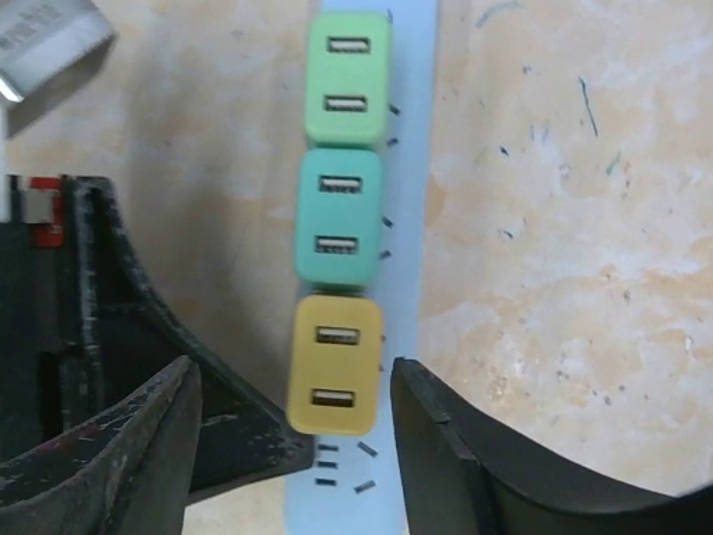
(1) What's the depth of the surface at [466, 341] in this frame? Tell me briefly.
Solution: Approximately 250 millimeters.
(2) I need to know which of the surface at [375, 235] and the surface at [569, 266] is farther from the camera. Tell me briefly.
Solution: Farther: the surface at [569, 266]
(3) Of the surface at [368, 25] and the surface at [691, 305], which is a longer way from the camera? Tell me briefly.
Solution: My answer is the surface at [691, 305].
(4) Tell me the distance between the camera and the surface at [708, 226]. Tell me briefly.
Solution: 253 millimeters from the camera.
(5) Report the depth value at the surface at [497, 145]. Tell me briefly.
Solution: It's 255 millimeters away.
